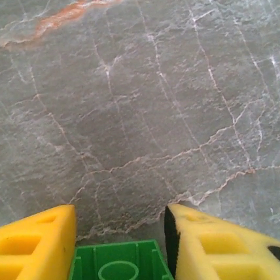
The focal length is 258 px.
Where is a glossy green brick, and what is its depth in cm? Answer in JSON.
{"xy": [118, 265], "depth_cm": 8.4}
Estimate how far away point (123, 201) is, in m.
0.098
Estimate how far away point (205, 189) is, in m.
0.101
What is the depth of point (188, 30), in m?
0.101
